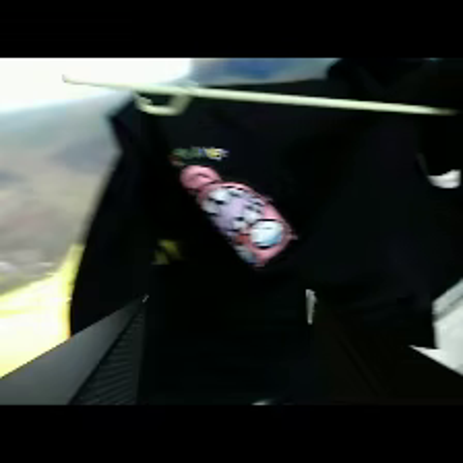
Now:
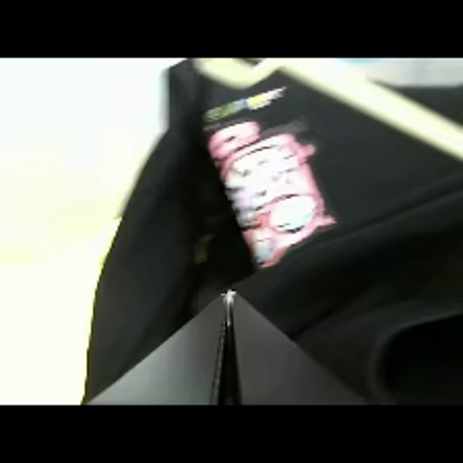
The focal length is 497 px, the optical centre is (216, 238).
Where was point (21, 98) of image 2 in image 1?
out of view
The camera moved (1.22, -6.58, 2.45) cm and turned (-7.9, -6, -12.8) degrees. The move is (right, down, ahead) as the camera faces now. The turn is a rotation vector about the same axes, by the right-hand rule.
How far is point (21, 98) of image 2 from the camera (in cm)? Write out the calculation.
Match in image 1: out of view, so can't triangulate
Depth ≈ 36.9 cm
